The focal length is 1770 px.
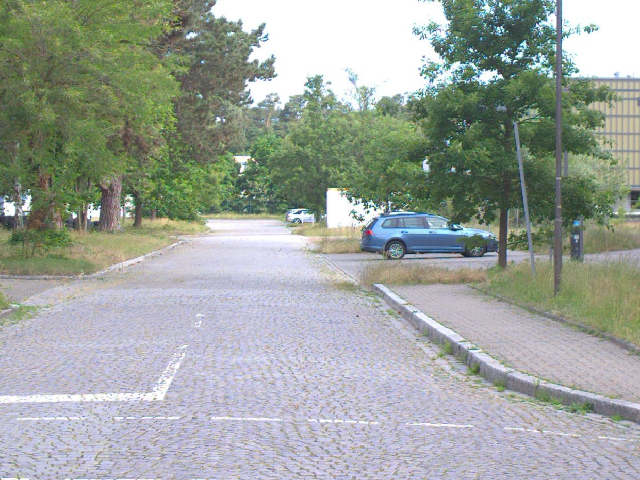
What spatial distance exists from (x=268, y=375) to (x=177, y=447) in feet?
16.3

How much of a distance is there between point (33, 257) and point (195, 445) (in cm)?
3576

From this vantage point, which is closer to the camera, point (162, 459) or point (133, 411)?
point (162, 459)

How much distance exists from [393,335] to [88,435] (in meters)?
11.0

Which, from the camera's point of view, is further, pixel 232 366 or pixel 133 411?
pixel 232 366

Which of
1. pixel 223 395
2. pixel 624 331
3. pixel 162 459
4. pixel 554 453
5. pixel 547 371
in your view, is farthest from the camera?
pixel 624 331

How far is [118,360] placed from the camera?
17.9 metres

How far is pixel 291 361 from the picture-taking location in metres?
17.9

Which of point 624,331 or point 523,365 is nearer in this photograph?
point 523,365

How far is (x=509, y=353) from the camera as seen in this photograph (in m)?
18.5

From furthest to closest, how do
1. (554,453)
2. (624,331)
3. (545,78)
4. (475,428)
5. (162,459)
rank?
(545,78), (624,331), (475,428), (554,453), (162,459)

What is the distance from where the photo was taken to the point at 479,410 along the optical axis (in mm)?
14286

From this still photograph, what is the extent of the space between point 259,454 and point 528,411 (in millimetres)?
3999

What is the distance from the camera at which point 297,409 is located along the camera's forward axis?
1369cm

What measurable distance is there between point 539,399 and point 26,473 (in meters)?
6.49

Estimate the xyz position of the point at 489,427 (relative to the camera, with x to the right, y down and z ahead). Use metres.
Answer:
(1.24, 1.37, 13.02)

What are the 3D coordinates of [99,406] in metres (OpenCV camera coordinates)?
(-1.73, 1.29, 13.84)

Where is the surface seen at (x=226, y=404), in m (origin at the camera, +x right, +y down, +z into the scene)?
(-0.74, 1.29, 13.91)

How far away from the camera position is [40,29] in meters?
37.1

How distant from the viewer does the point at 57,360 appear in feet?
58.8

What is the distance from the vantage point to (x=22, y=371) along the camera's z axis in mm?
16844

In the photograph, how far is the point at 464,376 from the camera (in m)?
17.7

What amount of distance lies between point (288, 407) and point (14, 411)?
2.10 meters
